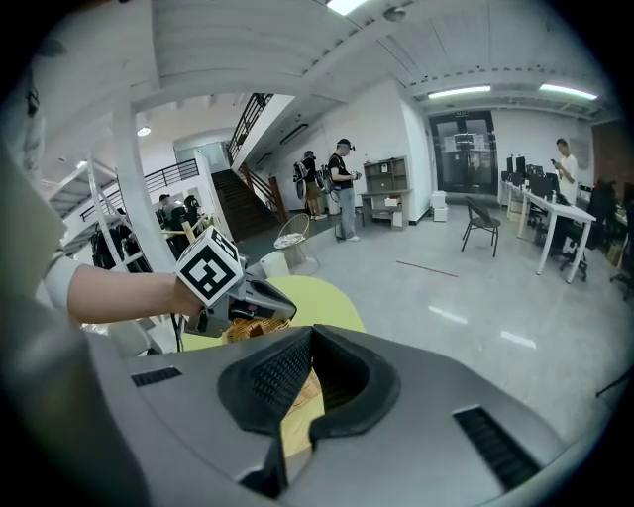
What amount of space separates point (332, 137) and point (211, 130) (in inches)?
240.92

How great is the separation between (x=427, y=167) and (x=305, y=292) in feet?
13.19

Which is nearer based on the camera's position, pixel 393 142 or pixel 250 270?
pixel 250 270

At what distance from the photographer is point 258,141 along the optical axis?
322.9 cm

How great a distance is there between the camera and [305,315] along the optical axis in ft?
1.37

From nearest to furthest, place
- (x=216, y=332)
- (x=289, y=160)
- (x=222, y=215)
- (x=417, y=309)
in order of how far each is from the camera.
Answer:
(x=216, y=332), (x=417, y=309), (x=222, y=215), (x=289, y=160)

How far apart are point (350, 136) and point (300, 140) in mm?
1723

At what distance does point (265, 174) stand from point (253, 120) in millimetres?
2217

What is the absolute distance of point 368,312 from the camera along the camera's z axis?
47.22 inches

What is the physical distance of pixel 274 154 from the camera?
4.97 metres

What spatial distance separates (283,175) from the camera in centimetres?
512.3

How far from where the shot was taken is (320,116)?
9.670 ft

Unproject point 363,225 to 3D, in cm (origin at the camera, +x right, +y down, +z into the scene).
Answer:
(106.7, -55.3, 316.0)

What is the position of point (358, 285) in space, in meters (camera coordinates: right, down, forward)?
(0.471, 0.380, 1.551)

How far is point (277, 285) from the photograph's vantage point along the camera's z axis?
1.940ft

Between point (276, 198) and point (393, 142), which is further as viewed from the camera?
point (276, 198)

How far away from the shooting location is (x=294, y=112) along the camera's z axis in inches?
104.58
